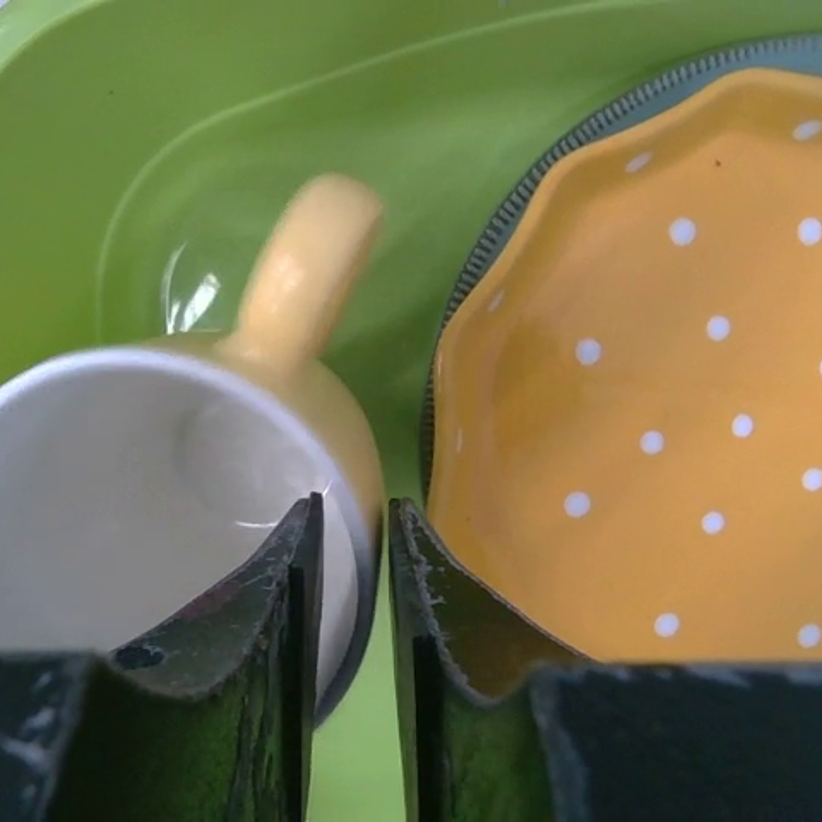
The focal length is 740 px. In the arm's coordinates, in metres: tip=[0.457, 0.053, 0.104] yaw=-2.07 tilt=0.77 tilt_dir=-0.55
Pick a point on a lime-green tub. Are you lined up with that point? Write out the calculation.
Lime-green tub: pixel (131, 124)
Where the gripper would land, going straight down: (355, 517)
Error right in the picture ≈ -0.054 m
Error up in the picture ≈ 0.088 m
Picture right, in the arm's axes = (cos(yaw), sin(yaw)) = (cos(-2.07), sin(-2.07)) = (-0.479, -0.878)
Picture up, in the arm's axes = (-sin(yaw), cos(yaw)) = (0.878, -0.479)
Move = error right × picture right + error up × picture up = -0.054 × (-0.479, -0.878) + 0.088 × (0.878, -0.479) = (0.103, 0.005) m
New position = tip + move = (0.457, 0.053) + (0.103, 0.005) = (0.560, 0.058) m
Distance to move = √(0.103² + 0.005²) = 0.103 m
Lined up (within 0.02 m)? 0.103 ≥ 0.02, so no
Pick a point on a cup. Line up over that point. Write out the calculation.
Cup: pixel (125, 466)
Where the gripper would land, going straight down: (355, 517)
Error right in the picture ≈ -0.052 m
Error up in the picture ≈ 0.007 m
Picture right, in the arm's axes = (cos(yaw), sin(yaw)) = (cos(-2.07), sin(-2.07)) = (-0.479, -0.878)
Picture up, in the arm's axes = (-sin(yaw), cos(yaw)) = (0.878, -0.479)
Move = error right × picture right + error up × picture up = -0.052 × (-0.479, -0.878) + 0.007 × (0.878, -0.479) = (0.031, 0.042) m
New position = tip + move = (0.457, 0.053) + (0.031, 0.042) = (0.488, 0.095) m
Distance to move = √(0.031² + 0.042²) = 0.052 m
Lined up already (within 0.02 m)? 0.052 ≥ 0.02, so no
